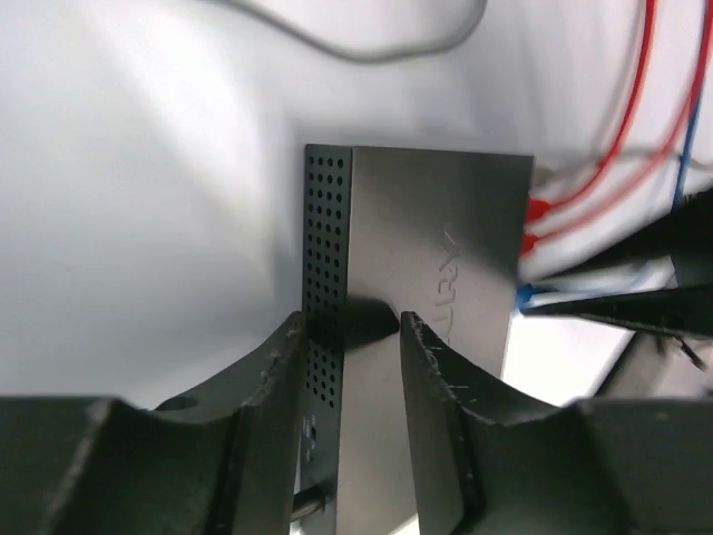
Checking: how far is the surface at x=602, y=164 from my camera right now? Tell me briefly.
0.282 metres or so.
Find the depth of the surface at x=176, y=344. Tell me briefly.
Estimated at 0.129 metres.
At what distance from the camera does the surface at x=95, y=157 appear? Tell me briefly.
0.104 metres.
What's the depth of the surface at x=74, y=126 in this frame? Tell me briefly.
Looks like 0.099 metres.
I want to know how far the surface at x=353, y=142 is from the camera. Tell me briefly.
Looks like 0.151 metres.
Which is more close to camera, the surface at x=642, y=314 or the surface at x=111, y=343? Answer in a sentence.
The nearer one is the surface at x=111, y=343.
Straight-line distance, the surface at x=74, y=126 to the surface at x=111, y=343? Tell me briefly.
About 0.056 metres apart.
